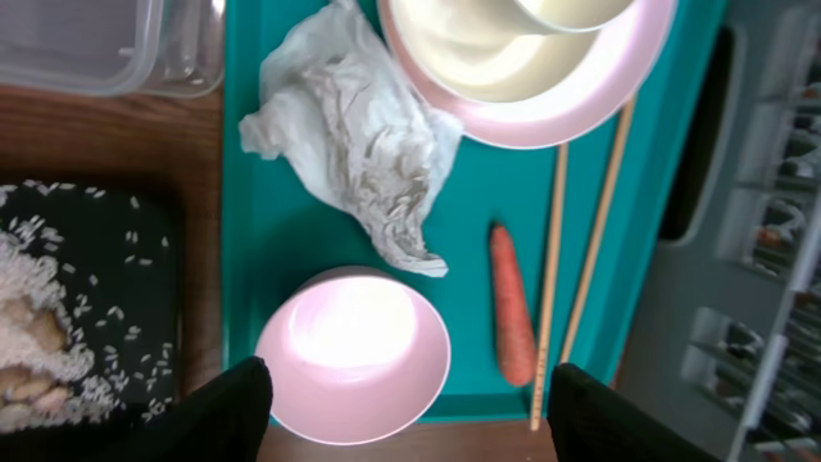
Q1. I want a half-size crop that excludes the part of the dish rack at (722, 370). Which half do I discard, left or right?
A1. Right.

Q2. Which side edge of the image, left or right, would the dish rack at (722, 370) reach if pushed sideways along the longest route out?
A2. Left.

